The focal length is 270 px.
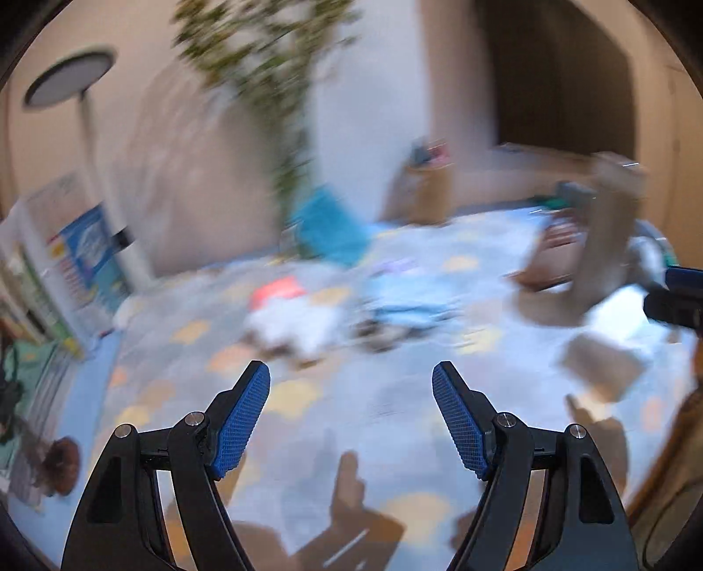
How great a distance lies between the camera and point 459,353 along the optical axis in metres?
0.247

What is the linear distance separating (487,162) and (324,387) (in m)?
0.590

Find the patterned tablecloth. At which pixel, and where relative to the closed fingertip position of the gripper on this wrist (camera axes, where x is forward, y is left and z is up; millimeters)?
(352, 439), offset (64, -3, -83)

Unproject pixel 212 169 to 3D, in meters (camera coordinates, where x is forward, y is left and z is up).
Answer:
(0.392, 0.237, 0.216)

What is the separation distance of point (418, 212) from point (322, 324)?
311 millimetres

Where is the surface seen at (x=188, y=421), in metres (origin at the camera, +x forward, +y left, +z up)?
(0.069, 0.052, -0.041)

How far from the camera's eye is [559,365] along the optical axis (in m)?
0.204

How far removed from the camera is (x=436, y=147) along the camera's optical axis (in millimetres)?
446

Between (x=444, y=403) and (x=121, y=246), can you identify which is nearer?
(x=444, y=403)

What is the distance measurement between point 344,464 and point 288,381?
0.337 ft

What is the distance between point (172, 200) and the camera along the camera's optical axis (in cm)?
39.6

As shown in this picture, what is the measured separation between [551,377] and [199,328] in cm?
42.5

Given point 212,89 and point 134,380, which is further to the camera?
point 212,89

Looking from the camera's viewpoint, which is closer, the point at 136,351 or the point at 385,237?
the point at 136,351

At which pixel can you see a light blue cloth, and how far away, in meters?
(409, 303), 0.268 meters

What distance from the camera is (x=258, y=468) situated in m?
0.177

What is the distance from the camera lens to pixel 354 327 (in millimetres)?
299

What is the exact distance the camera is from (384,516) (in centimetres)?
13.8

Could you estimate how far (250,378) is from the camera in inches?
3.86

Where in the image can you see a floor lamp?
[88,132]
